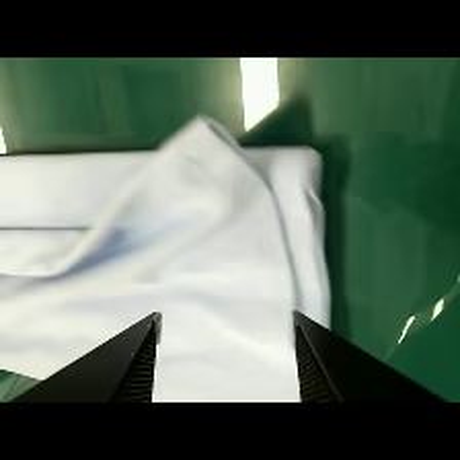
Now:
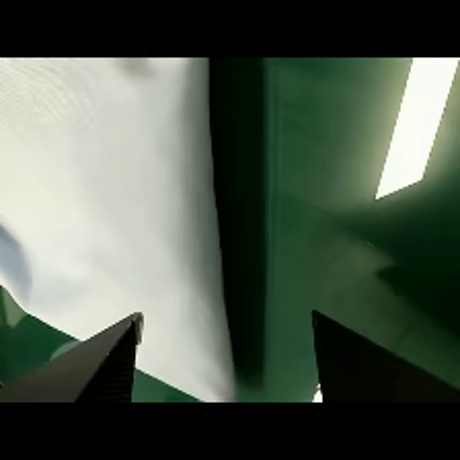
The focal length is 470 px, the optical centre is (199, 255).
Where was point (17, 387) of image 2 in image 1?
on the gripper
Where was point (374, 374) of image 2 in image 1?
on the gripper
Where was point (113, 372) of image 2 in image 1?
on the gripper
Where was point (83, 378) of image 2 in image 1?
on the gripper
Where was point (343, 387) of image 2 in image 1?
on the gripper
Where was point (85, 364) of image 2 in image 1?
on the gripper
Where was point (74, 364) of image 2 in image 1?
on the gripper
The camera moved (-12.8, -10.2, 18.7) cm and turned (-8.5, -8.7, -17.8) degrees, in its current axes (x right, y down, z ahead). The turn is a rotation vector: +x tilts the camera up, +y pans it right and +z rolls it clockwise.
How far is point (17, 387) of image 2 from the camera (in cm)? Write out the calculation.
In image 1: it moves with the camera, so can't triangulate
Depth by eye ~ 11.2 cm
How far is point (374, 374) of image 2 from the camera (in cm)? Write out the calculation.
In image 1: it moves with the camera, so can't triangulate
Depth by eye ~ 11.5 cm
